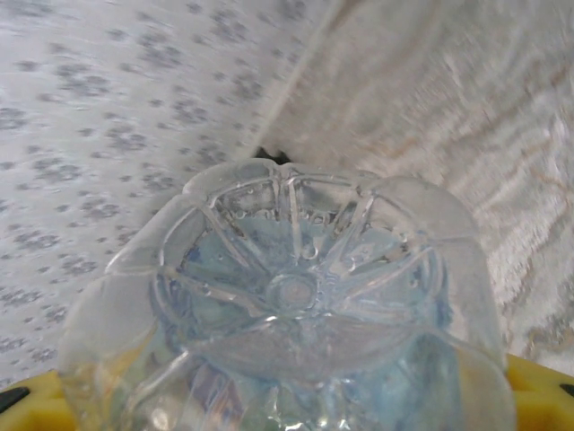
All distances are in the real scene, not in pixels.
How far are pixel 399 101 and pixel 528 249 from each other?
190 millimetres

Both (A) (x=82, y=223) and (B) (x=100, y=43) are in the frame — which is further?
(A) (x=82, y=223)

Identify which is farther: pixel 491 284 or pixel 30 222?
pixel 30 222

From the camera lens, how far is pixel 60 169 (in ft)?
1.355

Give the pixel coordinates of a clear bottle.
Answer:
(296, 296)

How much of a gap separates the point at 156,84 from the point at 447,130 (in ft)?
1.073

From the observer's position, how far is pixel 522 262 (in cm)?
29.8

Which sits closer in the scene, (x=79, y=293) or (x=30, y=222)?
(x=30, y=222)

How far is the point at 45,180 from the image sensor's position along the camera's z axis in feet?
1.354

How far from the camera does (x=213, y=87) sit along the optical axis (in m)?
0.455

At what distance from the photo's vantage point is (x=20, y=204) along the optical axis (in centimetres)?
41.4

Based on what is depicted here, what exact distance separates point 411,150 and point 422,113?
3.8cm

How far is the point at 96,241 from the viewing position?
0.521 meters

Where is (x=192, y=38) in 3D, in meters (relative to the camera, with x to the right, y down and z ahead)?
(-0.109, -0.203, 0.397)

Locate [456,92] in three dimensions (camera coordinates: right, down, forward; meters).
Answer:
(0.162, -0.120, 0.336)

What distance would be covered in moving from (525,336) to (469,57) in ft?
0.839

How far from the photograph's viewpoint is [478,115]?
323mm

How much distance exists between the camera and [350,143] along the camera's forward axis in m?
0.413
